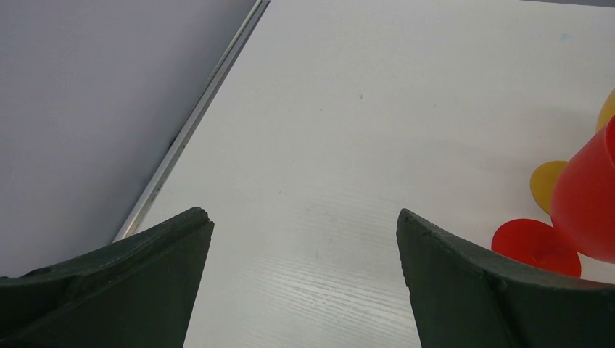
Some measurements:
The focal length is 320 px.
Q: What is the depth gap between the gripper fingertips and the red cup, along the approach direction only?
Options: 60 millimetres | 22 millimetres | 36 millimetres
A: 22 millimetres
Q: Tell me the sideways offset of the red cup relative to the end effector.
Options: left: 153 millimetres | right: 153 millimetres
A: right: 153 millimetres
